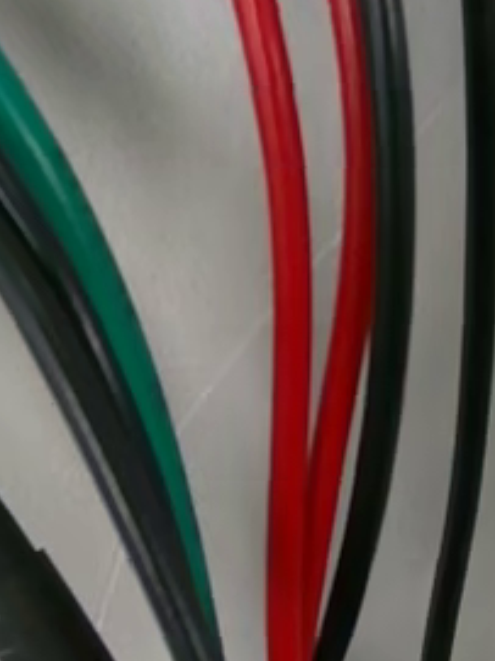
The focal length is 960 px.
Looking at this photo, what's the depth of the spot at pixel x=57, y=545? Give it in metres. 0.09 metres
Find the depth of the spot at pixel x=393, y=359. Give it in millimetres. 69 millimetres
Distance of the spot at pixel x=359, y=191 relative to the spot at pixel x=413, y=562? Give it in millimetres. 38 millimetres
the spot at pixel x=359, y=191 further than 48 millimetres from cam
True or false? True
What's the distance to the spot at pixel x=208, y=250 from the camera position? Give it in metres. 0.08 metres
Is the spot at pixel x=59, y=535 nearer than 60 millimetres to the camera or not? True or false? False
